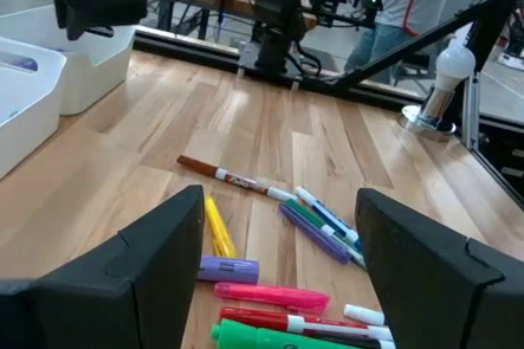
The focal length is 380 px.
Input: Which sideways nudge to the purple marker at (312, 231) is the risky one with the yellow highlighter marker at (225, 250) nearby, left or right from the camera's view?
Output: left
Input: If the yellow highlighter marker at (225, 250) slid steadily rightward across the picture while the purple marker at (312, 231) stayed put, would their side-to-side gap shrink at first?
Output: yes
